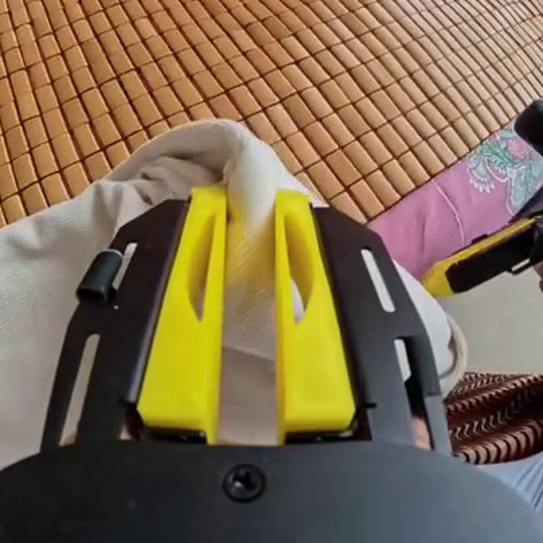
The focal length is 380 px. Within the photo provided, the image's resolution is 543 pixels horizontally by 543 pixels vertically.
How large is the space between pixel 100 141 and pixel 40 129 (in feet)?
0.240

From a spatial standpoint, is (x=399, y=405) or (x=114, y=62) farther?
(x=114, y=62)

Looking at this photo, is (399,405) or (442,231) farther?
(442,231)

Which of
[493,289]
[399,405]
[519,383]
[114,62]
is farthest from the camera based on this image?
[493,289]

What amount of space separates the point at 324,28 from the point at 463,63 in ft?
0.648

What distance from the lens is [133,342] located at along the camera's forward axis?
0.076m

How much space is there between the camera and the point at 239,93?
0.369 meters

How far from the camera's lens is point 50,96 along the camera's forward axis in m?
0.342

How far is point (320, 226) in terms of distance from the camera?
0.348 feet

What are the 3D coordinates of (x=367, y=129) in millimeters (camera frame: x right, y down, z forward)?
(106, -150, 383)

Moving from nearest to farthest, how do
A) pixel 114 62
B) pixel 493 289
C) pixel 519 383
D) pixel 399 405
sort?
1. pixel 399 405
2. pixel 114 62
3. pixel 519 383
4. pixel 493 289

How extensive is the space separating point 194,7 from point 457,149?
1.212ft

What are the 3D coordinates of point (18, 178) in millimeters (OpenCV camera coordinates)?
(-255, -82, 320)

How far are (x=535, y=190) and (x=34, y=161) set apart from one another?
2.026 ft

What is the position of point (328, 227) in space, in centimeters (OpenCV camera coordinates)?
(1.6, -1.2, 10.5)

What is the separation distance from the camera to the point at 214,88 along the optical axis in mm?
367

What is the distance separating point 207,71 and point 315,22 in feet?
0.526

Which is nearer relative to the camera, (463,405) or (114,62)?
(114,62)

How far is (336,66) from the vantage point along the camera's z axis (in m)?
0.392

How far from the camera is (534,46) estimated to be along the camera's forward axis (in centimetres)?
44.9

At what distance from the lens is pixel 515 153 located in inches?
16.17

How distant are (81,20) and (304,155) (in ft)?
1.083

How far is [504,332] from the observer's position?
929 mm
